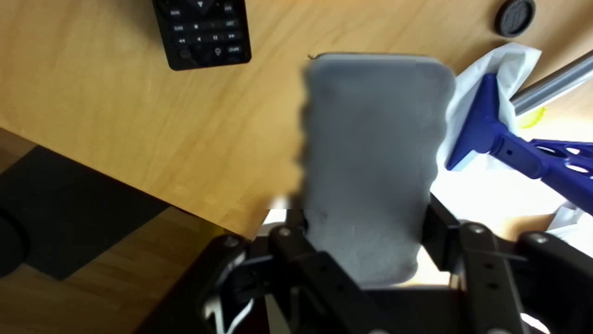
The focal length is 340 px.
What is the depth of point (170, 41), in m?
0.210
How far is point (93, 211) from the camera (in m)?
1.115
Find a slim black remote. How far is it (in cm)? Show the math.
Location: (202, 26)
Opposite edges: (161, 35), (247, 26)
Size in the image = sqrt((247 - 161)^2 + (35 - 26)^2) = 86 px
True size: about 5.3 cm
Depth = focal length * true size / size in the image = 340 * 5.3 / 86 = 21.0 cm
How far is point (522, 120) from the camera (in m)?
0.337
